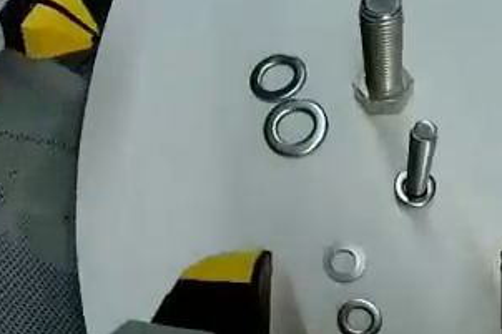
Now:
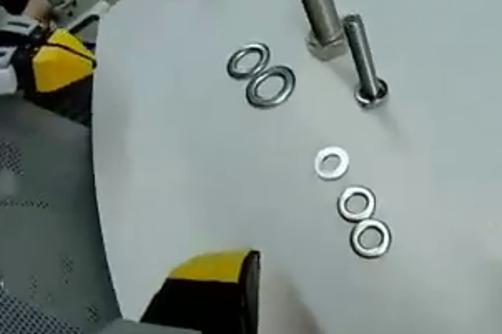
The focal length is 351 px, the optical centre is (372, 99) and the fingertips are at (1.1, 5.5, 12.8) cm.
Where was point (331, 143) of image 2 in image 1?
[350, 237]
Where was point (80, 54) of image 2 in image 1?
[79, 21]
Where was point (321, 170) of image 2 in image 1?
[332, 263]
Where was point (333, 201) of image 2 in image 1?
[337, 308]
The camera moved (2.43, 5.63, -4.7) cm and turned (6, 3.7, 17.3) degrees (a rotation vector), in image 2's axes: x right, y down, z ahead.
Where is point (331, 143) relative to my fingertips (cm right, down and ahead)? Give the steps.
Same point in image 1: (350, 237)
Lens distortion: small
Without the rotation = (350, 237) rotated by (-6, -3.7, -17.3) degrees = (376, 285)
Parallax in y = 285 - 143 = 142 px
Pixels from centre = 285 - 99 = 186 px
Depth = (focal length · move down - pixels from centre · move ahead) / parallax = (351 · 5.63 - 186 · (-4.7)) / 142 = (1976.13 - (-874.2)) / 142 = 2850.33 / 142 = 20.1 cm
Right of the camera = (x - centre x) · depth / focal length = (331 - 372) · 20.1 / 351 = -2.3 cm
Down from the camera = (y - centre y) · depth / focal length = (143 - 99) · 20.1 / 351 = 2.5 cm
Offset = (right, down, depth) - fingertips = (-2.3, 2.5, 20.1) - (1.1, 5.5, 12.8) = (-3.4, -3.0, 7.3) cm
Would closing now pinch that exact spot? no
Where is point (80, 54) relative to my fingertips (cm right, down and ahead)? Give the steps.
Same point in image 1: (79, 21)
Lens distortion: too large to triangulate
Estimated depth ≈ 18.5 cm
Right of the camera ≈ -21.0 cm
Down from the camera ≈ -3.3 cm
Offset = (right, down, depth) - fingertips = (-21.0, -3.3, 18.5) - (1.1, 5.5, 12.8) = (-22.1, -8.8, 5.7) cm
Would closing now pinch that exact spot? no
